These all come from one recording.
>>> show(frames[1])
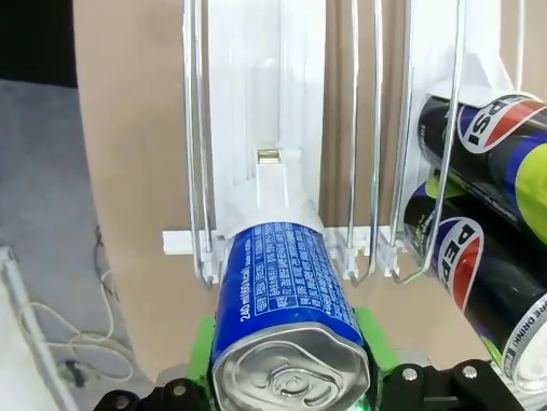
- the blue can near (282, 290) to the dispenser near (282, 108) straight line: 5 in.
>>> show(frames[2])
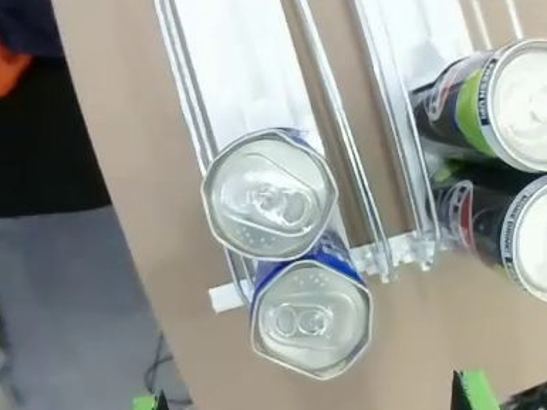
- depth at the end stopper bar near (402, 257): 13 in.
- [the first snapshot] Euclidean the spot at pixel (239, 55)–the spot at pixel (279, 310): 6 in.
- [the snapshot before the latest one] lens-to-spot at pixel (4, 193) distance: 45 in.
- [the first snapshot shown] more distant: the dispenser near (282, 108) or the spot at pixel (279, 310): The dispenser near (282, 108).
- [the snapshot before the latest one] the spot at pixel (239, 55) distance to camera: 8 in.
